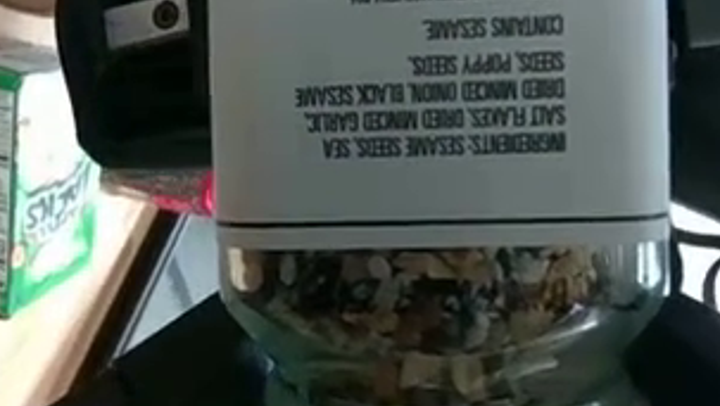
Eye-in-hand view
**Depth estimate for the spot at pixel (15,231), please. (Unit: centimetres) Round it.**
37 centimetres

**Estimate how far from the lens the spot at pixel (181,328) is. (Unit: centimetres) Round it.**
8 centimetres

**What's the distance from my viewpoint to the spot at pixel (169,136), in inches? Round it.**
6 inches

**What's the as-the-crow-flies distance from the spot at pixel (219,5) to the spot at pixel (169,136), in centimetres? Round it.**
10 centimetres

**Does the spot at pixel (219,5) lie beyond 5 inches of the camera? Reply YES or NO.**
NO

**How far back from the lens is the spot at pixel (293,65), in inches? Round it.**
3 inches

